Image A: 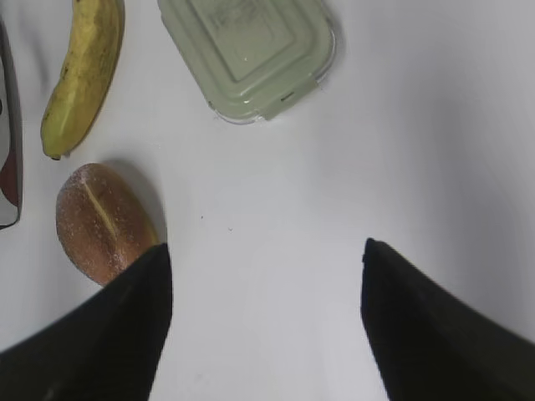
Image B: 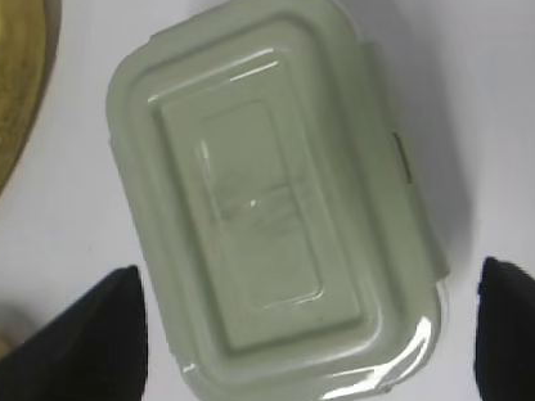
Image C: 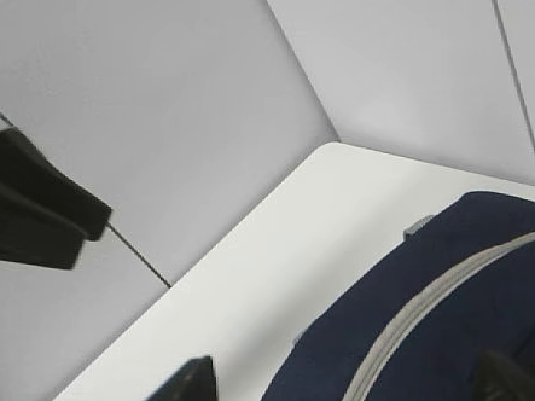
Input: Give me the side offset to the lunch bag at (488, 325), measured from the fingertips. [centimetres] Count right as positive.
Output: 7
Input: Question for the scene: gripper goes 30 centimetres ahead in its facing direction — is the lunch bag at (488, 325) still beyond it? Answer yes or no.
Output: no
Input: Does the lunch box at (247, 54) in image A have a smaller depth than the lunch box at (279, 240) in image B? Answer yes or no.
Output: no
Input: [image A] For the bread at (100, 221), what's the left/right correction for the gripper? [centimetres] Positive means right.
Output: -13
